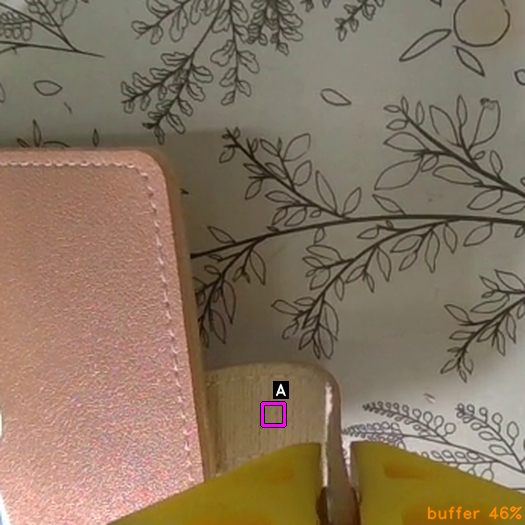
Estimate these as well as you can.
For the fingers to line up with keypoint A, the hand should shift 1.3 centimeters left.
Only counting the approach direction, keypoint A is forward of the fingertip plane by 2.7 centimeters.
